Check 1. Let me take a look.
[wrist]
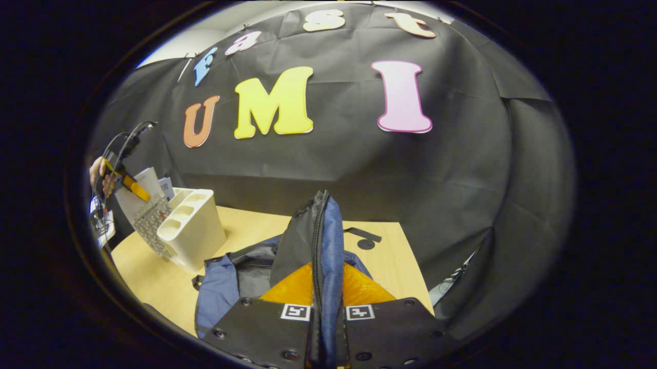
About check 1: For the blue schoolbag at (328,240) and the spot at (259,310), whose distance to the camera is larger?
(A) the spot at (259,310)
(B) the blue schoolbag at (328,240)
(B) the blue schoolbag at (328,240)
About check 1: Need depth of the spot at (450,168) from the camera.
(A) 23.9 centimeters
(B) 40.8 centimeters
(B) 40.8 centimeters
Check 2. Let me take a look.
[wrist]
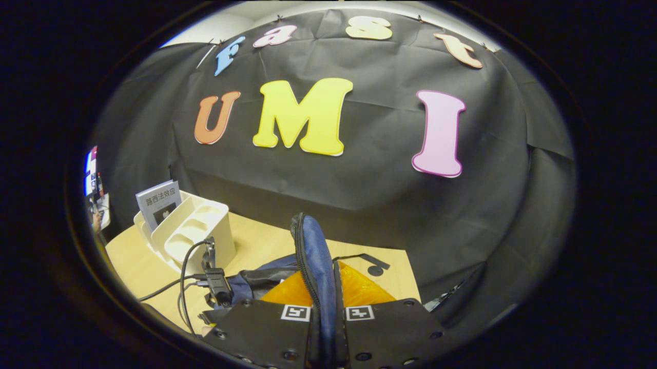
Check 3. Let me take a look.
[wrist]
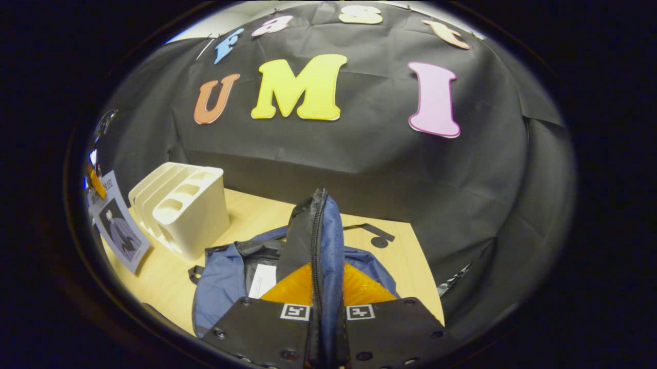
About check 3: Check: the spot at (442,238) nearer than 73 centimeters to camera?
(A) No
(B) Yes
(B) Yes
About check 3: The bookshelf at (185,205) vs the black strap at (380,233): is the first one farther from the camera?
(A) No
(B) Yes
(A) No
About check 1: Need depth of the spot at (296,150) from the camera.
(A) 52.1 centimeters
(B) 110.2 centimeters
(A) 52.1 centimeters
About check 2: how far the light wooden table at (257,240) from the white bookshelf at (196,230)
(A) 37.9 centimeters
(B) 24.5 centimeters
(B) 24.5 centimeters
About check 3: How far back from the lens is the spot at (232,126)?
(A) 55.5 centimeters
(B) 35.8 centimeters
(A) 55.5 centimeters
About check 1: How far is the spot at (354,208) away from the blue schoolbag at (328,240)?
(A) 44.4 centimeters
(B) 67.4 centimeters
(A) 44.4 centimeters
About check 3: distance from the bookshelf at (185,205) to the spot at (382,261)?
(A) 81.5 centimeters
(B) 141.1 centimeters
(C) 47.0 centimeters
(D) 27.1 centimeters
(C) 47.0 centimeters
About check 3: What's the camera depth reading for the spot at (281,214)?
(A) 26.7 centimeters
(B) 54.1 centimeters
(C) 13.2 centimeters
(B) 54.1 centimeters
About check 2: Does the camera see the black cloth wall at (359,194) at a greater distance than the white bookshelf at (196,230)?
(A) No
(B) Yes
(B) Yes
